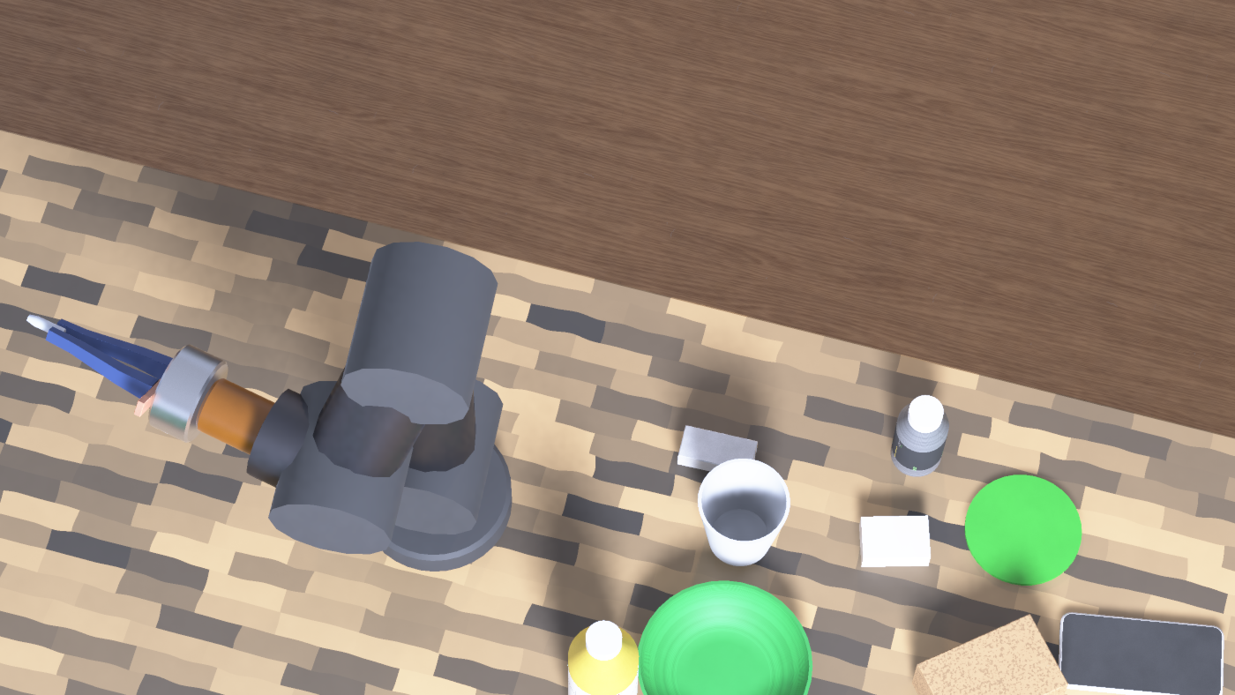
(1) How far off is the coaster located at (1022,530) from whoever took this picture?
Solution: 2.96 m
(2) please estimate depth for the surface at (723,548)
Solution: 2.90 m
(3) what depth is the surface at (418,282) at
Solution: 2.60 m
(4) How far do you reckon the coaster located at (1022,530) is from the box located at (713,448)?
Solution: 0.28 m
(5) So how far away from us is the box located at (713,448) in this picture?
Solution: 2.97 m
(6) Please report the distance between the lens and the bottle located at (602,661).
Solution: 2.76 m
